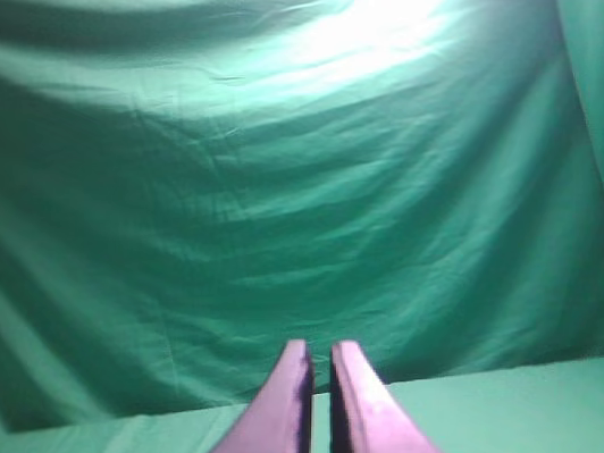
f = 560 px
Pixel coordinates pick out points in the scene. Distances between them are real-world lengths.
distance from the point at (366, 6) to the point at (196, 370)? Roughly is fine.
55 cm

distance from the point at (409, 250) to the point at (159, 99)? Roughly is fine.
38 cm

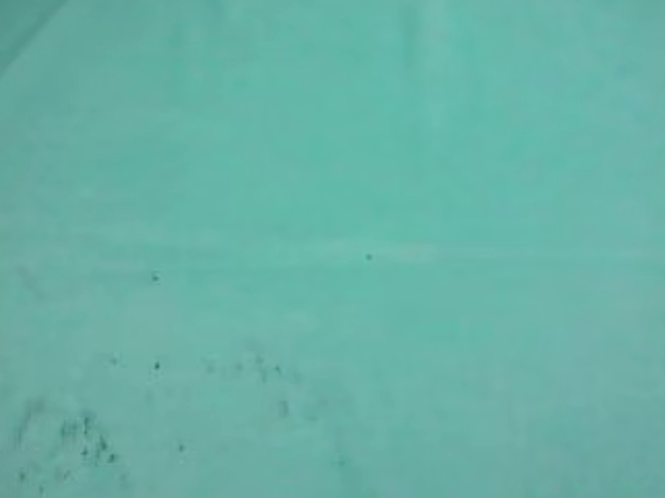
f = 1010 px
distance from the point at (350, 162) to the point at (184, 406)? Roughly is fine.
15 cm

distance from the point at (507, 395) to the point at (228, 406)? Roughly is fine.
9 cm

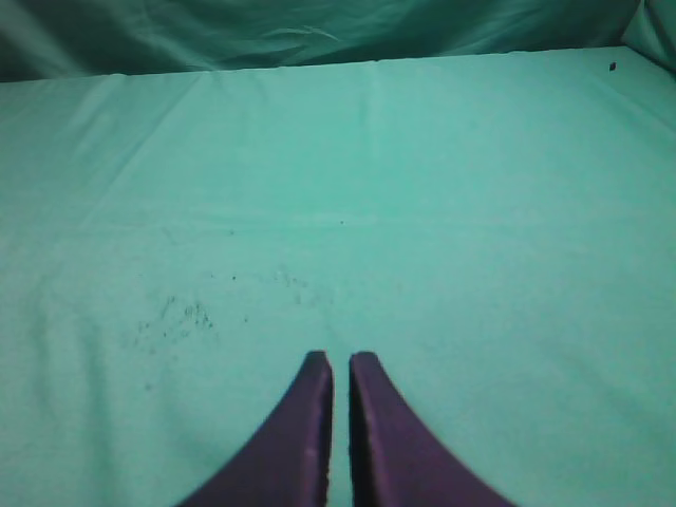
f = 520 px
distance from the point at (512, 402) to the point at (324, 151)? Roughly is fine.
29 cm

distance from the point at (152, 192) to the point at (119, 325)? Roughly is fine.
16 cm

